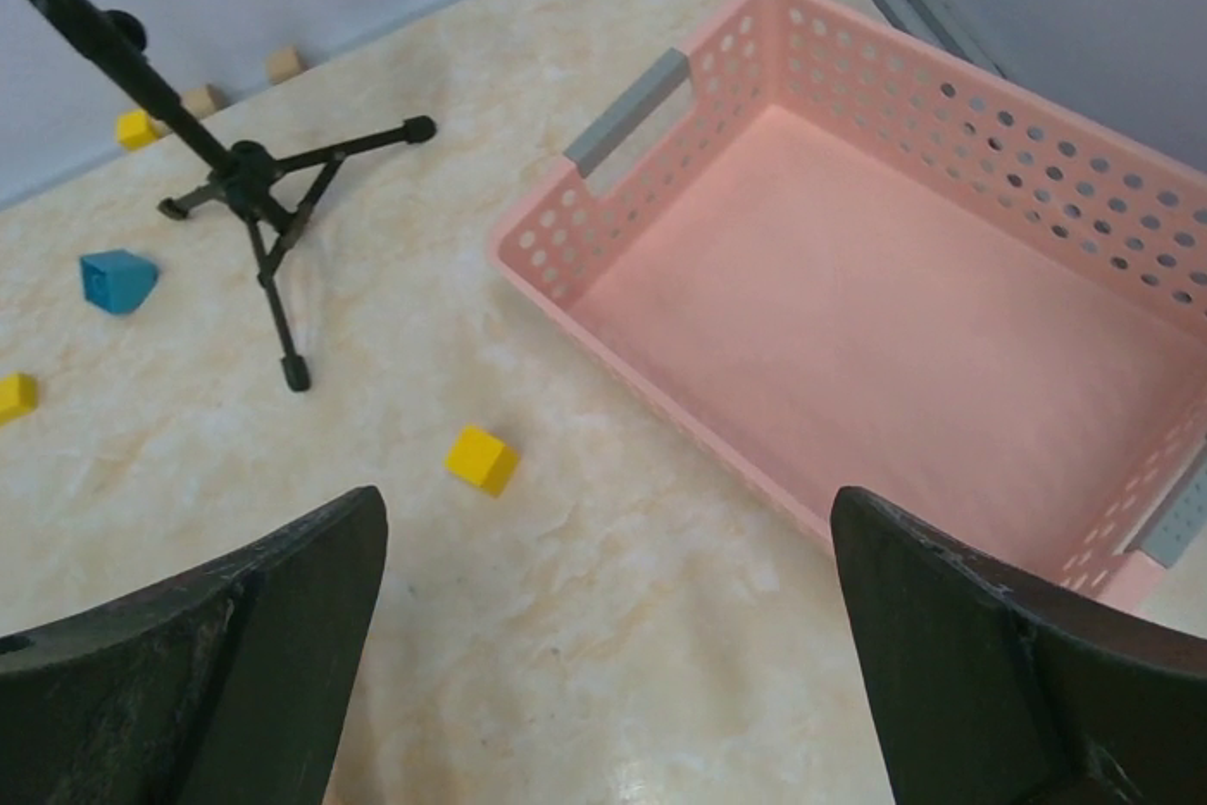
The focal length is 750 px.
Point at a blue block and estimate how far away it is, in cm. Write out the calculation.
Location: (118, 274)
Edges: (118, 250), (118, 314)
Apparent span = 314 − 250 = 64 px
Real span ≈ 4.2 cm
Depth = focal length × real span ÷ apparent span = 750 × 4.2 ÷ 64 = 49.2 cm
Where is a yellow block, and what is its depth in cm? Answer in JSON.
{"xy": [6, 400], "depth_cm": 47.0}
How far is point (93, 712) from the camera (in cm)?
6.5
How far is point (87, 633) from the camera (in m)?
0.08
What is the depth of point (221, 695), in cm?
8.6
